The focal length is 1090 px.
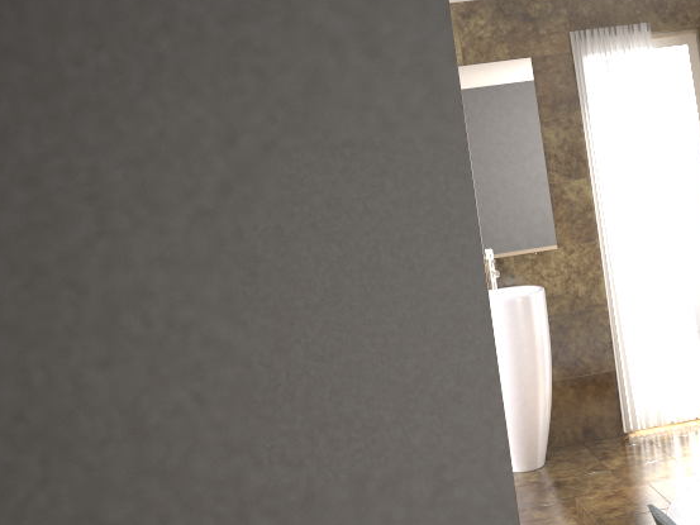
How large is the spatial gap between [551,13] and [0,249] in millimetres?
4414

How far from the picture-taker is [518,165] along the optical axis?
6022 millimetres

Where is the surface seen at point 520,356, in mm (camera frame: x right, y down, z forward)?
(872, 468, 5676)

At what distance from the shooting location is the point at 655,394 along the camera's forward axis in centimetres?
612

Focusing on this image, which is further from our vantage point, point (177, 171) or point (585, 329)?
point (585, 329)

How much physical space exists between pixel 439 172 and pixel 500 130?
3.91 m

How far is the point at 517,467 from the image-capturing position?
5.85 m

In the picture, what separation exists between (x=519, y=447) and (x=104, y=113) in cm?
408

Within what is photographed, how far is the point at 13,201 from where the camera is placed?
2147 mm

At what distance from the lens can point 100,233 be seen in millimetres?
2161

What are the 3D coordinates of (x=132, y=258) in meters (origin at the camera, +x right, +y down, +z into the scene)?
(-0.41, -0.01, 2.17)

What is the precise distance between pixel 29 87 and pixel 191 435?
730 mm

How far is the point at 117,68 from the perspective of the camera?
7.00 feet

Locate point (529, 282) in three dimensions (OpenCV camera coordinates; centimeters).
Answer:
(99, 11, 609)

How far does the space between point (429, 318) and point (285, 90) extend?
20.9 inches

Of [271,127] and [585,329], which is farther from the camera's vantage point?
[585,329]

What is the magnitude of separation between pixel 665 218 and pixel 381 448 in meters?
4.23

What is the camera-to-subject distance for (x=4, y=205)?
7.05 ft

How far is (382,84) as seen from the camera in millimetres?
2161

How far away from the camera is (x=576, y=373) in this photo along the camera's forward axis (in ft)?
20.2
